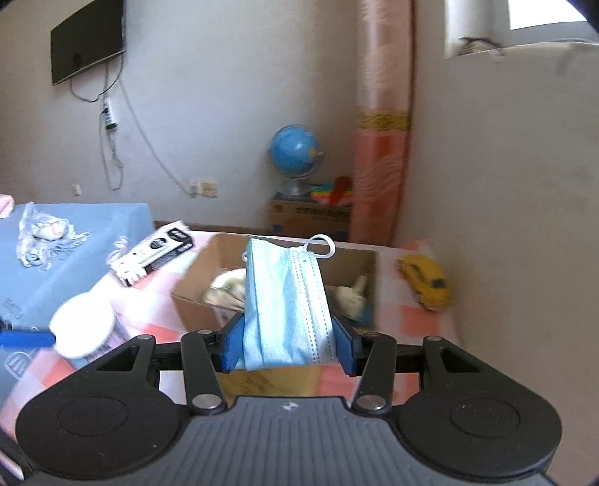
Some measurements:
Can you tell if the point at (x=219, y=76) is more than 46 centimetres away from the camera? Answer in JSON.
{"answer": true}

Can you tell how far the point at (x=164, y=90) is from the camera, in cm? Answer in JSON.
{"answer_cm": 111.6}

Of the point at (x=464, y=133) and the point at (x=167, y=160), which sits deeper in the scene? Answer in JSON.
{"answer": "point at (x=167, y=160)"}

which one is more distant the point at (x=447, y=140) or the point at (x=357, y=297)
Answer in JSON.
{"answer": "point at (x=447, y=140)"}

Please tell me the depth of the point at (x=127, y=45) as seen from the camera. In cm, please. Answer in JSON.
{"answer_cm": 96.9}

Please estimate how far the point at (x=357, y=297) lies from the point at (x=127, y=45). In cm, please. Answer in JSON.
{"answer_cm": 163.8}

